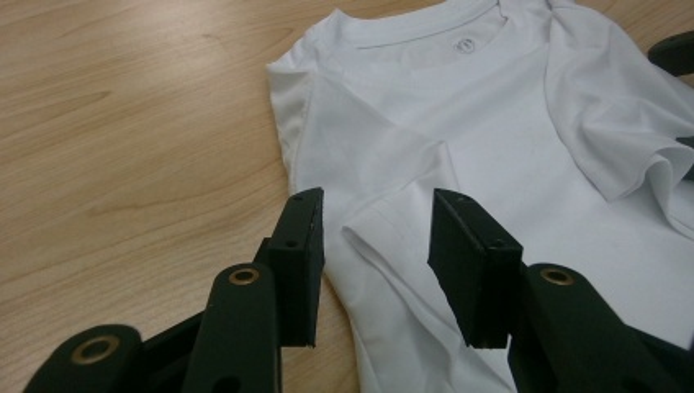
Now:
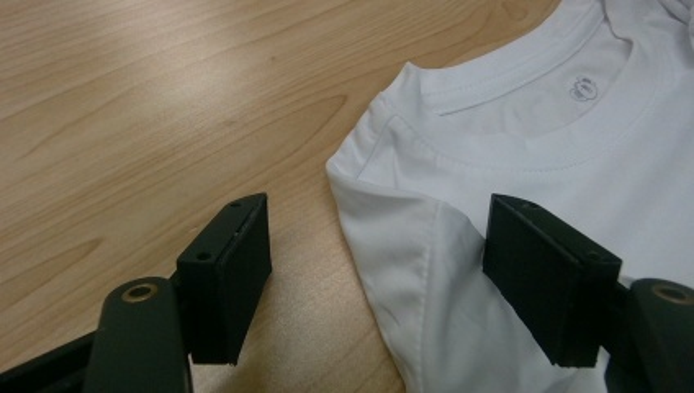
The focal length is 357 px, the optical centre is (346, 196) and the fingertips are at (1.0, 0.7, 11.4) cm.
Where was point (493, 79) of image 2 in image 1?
[400, 30]
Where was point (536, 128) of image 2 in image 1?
[421, 64]
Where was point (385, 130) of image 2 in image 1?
[311, 48]
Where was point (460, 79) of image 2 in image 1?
[376, 27]
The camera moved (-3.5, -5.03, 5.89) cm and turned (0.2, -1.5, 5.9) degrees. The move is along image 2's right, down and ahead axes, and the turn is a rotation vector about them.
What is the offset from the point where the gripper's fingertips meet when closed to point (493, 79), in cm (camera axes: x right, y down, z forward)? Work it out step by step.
Match in image 1: (400, 30)
Lens distortion: small
Without the rotation = (400, 30) rotated by (-0.2, 1.5, -5.9) degrees = (392, 26)
Disparity in x = 392 - 493 = -101 px
Pixels from centre = 392 - 346 = 46 px
Depth = (focal length * move right - pixels from centre * move ahead) / disparity = (357 * (-3.5) - 46 * 5.89) / (-101) = (-1249.5 - 270.94) / (-101) = -1520.44 / (-101) = 15.1 cm
Right of the camera = (x - centre x) * depth / focal length = (493 - 346) * 15.1 / 357 = 6.2 cm
Down from the camera = (y - centre y) * depth / focal length = (79 - 196) * 15.1 / 357 = -4.9 cm
From the fingertips = (right, down, depth) - fingertips = (6.2, -4.9, 15.1) - (1.0, 0.7, 11.4) = (5.2, -5.6, 3.7) cm
Would closing now pinch that exact spot? no
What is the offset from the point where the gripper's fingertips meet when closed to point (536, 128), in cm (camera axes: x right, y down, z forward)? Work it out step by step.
Match in image 1: (421, 64)
Lens distortion: small
Without the rotation = (421, 64) rotated by (-0.2, 1.5, -5.9) degrees = (417, 57)
Disparity in x = 417 - 536 = -119 px
Pixels from centre = 417 - 346 = 71 px
Depth = (focal length * move right - pixels from centre * move ahead) / disparity = (357 * (-3.5) - 71 * 5.89) / (-119) = (-1249.5 - 418.19) / (-119) = -1667.69 / (-119) = 14.0 cm
Right of the camera = (x - centre x) * depth / focal length = (536 - 346) * 14.0 / 357 = 7.5 cm
Down from the camera = (y - centre y) * depth / focal length = (128 - 196) * 14.0 / 357 = -2.7 cm
From the fingertips = (right, down, depth) - fingertips = (7.5, -2.7, 14.0) - (1.0, 0.7, 11.4) = (6.5, -3.4, 2.6) cm
Would closing now pinch that exact spot? no
